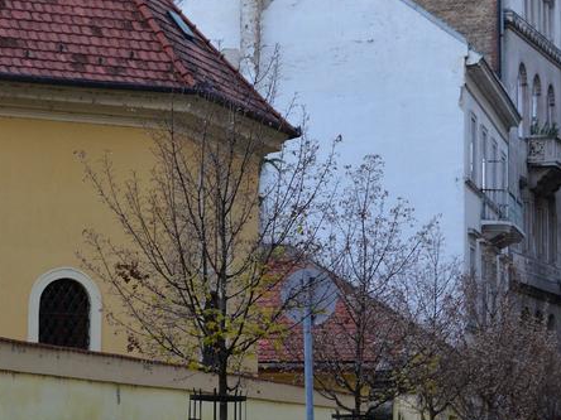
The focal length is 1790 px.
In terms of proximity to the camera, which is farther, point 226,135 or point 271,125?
point 271,125

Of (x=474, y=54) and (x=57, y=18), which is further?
(x=474, y=54)

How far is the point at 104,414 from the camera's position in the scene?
21.4m

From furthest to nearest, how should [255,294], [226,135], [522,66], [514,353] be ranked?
[522,66], [514,353], [226,135], [255,294]

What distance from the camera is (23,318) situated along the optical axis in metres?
25.8

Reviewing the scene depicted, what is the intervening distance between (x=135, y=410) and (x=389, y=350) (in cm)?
534

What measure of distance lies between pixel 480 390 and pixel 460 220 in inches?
458

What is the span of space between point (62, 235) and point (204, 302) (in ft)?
29.1

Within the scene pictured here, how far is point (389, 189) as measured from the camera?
45.2 meters

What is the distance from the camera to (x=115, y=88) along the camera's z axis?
26089 millimetres

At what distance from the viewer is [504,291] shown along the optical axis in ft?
136

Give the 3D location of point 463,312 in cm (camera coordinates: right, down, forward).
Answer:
(400, 225, 3960)

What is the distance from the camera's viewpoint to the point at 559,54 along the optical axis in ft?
197

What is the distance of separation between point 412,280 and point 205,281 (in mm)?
22513

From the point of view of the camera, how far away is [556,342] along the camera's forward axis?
4980cm

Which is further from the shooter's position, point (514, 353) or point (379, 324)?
point (514, 353)

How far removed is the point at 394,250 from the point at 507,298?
22.7ft

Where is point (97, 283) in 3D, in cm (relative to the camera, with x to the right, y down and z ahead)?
(-268, 108, 2618)

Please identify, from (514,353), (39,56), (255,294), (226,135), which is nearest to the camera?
(255,294)

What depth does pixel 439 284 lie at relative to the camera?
4030cm

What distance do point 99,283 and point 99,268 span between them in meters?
0.24

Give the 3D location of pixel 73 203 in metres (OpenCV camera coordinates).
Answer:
(-3.01, -0.09, 26.04)

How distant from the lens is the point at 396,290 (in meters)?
33.4
